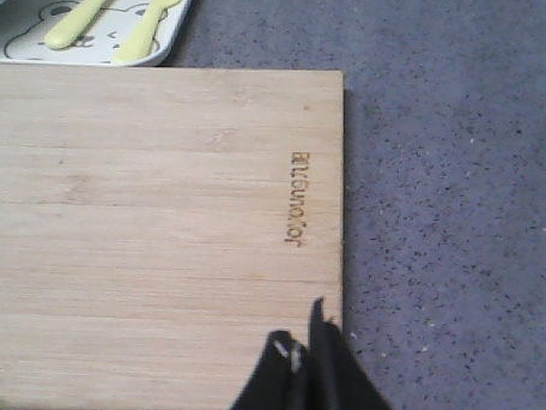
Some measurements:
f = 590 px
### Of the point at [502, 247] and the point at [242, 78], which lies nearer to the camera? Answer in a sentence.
Of the point at [242, 78] and the point at [502, 247], the one nearer the lens is the point at [502, 247].

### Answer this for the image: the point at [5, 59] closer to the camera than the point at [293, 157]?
No.

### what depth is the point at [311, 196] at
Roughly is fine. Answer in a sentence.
Judging by eye, the point at [311, 196] is 31 centimeters from the camera.

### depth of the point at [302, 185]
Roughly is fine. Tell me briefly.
The point at [302, 185] sits 32 centimeters from the camera.

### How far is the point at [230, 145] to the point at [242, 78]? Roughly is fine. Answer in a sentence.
The direct distance between the point at [230, 145] and the point at [242, 78] works out to 7 centimeters.

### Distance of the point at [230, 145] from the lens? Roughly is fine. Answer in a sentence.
The photo places the point at [230, 145] at a depth of 34 centimeters.

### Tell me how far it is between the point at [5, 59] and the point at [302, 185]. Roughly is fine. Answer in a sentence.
The actual distance between the point at [5, 59] and the point at [302, 185] is close to 26 centimeters.

